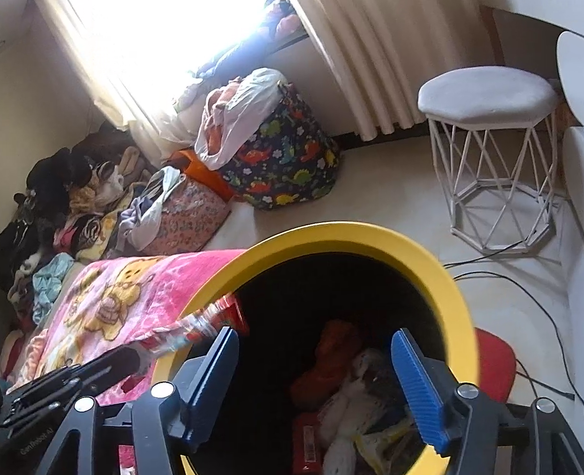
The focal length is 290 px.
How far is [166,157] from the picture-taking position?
1.709 meters

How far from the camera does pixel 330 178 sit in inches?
50.59

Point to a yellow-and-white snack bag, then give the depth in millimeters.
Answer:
[383, 441], 256 millimeters

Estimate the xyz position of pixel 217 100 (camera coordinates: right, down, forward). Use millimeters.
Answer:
(-323, -582, 1097)

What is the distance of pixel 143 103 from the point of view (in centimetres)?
146.4

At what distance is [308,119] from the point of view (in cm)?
119.3

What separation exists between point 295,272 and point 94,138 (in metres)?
2.117

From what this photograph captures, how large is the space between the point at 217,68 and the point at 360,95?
0.780m

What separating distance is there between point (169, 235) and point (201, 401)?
58.14 inches

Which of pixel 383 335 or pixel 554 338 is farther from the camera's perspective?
pixel 554 338

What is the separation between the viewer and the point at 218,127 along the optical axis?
44.03 inches

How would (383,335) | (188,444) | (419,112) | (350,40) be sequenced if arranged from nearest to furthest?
(188,444) < (383,335) < (350,40) < (419,112)

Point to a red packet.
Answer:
(307, 441)

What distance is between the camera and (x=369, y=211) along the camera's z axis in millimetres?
1070

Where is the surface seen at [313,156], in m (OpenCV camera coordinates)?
(0.089, -0.349, 1.206)

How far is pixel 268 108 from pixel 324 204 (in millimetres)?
479

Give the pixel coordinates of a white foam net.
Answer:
(340, 459)

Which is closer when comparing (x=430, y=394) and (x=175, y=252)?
(x=430, y=394)

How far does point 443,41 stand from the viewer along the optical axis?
0.763m

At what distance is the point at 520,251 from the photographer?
62.0cm
